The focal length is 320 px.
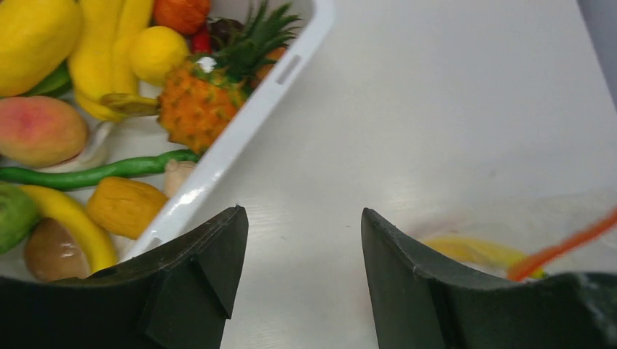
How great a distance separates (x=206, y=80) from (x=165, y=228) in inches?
6.08

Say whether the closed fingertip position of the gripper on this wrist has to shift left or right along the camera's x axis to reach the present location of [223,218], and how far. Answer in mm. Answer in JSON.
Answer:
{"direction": "left", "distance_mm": 30}

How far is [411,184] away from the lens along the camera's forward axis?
472 mm

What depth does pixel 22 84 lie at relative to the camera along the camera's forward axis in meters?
0.306

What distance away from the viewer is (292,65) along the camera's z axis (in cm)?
30.3

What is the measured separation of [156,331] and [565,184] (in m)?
0.670

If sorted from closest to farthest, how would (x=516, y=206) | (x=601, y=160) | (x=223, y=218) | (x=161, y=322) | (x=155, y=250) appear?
(x=161, y=322)
(x=155, y=250)
(x=223, y=218)
(x=516, y=206)
(x=601, y=160)

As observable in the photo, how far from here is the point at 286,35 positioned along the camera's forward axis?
0.334 meters

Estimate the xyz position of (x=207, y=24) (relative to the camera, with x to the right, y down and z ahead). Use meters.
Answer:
(-0.138, -0.202, 0.411)

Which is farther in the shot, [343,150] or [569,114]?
[569,114]

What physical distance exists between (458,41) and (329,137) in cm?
31.6

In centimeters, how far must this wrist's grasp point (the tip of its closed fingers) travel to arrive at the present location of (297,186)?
28.0

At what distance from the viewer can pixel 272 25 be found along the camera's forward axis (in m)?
0.322

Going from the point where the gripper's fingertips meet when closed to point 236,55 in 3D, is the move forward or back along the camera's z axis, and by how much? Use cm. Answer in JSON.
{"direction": "forward", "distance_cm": 17.4}

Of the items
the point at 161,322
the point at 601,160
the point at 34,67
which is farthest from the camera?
the point at 601,160

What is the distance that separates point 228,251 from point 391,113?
1.384 ft

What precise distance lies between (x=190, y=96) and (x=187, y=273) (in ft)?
0.896

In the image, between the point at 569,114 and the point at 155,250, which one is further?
the point at 569,114

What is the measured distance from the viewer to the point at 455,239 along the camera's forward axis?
1.465ft

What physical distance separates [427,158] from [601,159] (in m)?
0.363

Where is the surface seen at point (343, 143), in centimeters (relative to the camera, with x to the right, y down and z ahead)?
(4.5, -5.0, 46.0)

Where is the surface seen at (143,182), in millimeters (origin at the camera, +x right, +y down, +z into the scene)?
(-202, 5, 375)

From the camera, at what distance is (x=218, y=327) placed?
0.109 metres

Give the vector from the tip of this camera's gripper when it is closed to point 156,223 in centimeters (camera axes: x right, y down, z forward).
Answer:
(-11.8, 1.9, 9.6)

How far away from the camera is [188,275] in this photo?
0.083 metres

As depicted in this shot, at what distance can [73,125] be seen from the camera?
0.334 m

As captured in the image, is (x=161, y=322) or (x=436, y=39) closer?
(x=161, y=322)
